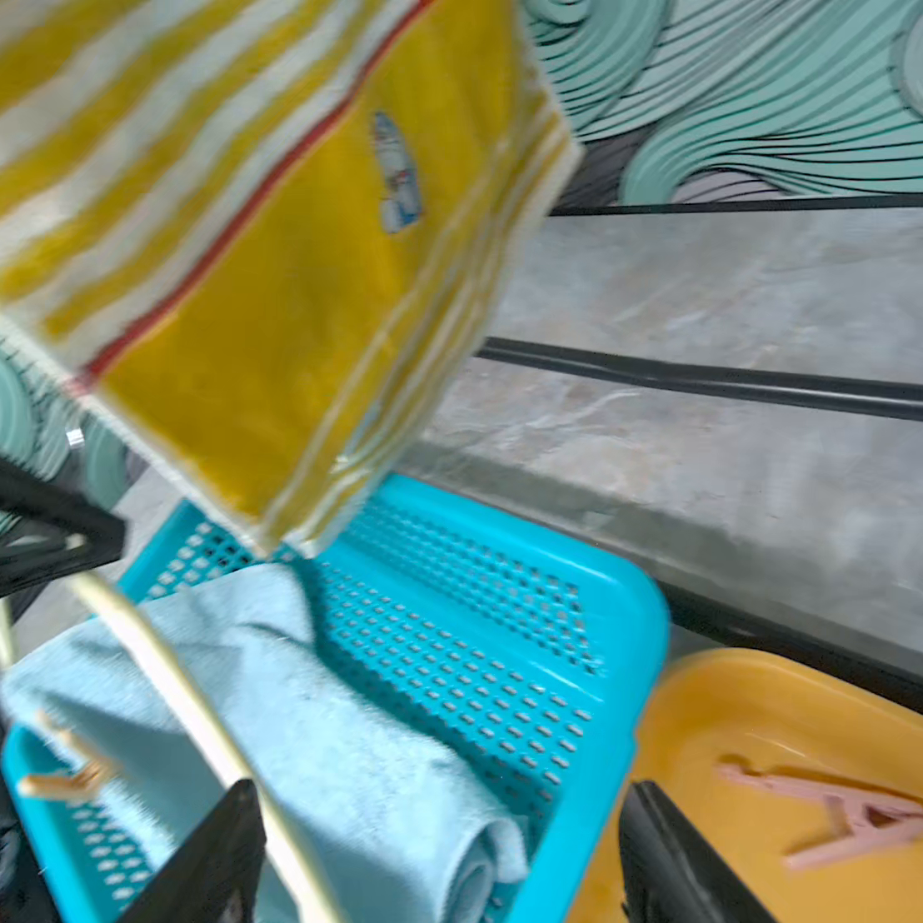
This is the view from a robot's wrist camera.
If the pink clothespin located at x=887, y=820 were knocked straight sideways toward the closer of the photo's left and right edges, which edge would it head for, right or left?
Right.
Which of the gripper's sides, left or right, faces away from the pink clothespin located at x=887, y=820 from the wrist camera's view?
Left.
